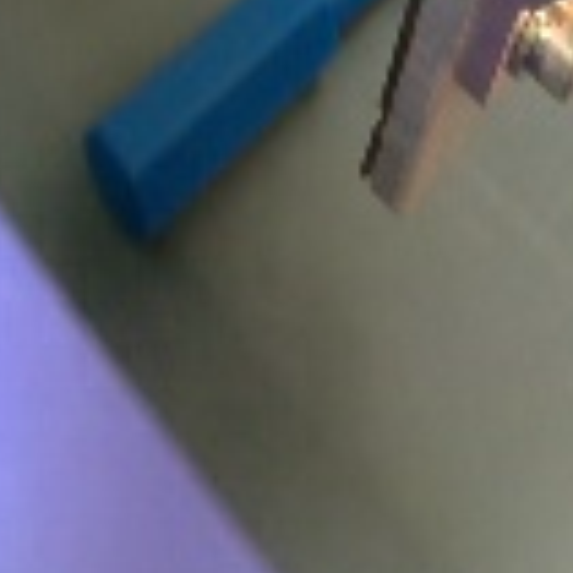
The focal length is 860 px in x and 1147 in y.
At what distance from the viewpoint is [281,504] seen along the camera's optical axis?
0.161 metres

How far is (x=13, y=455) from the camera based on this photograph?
0.103m

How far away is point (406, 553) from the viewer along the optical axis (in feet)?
0.531

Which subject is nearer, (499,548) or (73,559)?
(73,559)

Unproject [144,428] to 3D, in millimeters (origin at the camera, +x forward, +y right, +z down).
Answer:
(106, -18, 13)

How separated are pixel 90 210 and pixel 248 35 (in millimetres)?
43

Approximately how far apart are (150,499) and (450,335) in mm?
90

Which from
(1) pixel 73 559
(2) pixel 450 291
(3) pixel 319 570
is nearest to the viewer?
(1) pixel 73 559

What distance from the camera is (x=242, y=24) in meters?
0.175

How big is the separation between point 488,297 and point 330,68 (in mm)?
52

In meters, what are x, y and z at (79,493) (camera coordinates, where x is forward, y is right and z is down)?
(0.102, -0.025, 0.018)

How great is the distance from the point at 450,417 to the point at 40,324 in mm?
90

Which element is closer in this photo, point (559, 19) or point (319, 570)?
point (559, 19)

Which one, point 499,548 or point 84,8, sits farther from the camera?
point 84,8

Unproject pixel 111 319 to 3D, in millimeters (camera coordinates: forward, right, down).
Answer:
(169, -35, 5)

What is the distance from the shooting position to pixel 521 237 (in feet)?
0.620

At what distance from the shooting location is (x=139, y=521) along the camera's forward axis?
10.2 cm

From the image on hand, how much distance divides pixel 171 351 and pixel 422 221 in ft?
0.190

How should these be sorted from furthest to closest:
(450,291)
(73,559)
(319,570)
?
1. (450,291)
2. (319,570)
3. (73,559)

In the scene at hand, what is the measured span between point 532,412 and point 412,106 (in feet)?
0.242

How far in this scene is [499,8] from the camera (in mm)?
106

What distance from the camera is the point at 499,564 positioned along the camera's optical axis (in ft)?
0.537

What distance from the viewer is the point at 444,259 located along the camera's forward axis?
18.5 centimetres
